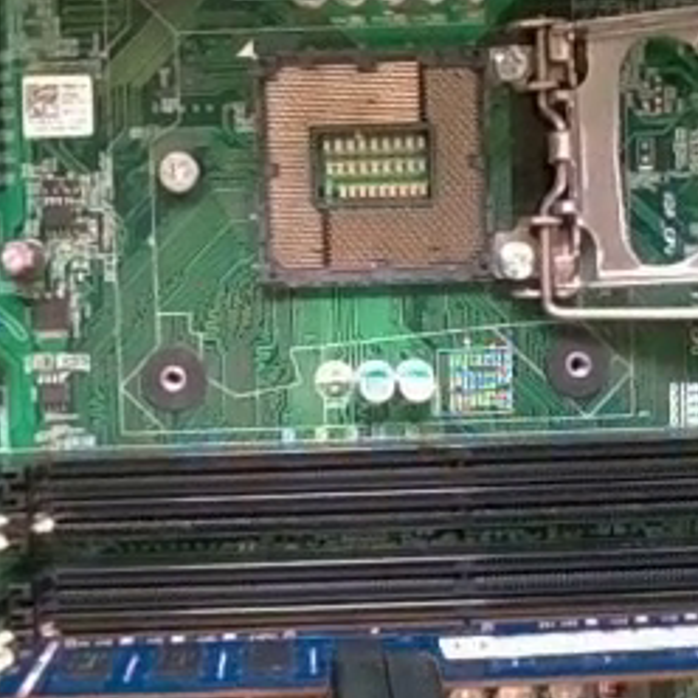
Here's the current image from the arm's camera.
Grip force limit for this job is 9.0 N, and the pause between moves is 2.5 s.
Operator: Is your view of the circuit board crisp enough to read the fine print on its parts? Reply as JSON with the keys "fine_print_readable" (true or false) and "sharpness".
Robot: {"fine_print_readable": false, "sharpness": "soft and low in detail"}
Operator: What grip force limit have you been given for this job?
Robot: 9.0 N
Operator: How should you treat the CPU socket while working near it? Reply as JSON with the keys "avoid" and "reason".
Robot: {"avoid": "touching or pressing on the contact area", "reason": "the fine contacts can bend or get dirty easily"}
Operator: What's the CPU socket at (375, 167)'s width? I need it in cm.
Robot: 3.9 cm
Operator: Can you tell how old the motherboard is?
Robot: No, I can't tell its age from the photo.
